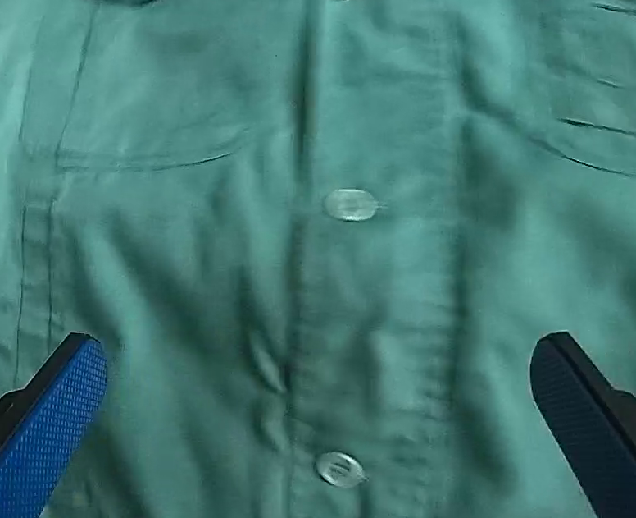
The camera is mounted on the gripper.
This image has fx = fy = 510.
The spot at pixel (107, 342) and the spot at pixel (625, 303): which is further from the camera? The spot at pixel (107, 342)
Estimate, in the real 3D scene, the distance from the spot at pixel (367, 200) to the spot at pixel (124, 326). 11.3cm
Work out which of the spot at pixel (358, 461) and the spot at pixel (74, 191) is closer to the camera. The spot at pixel (358, 461)
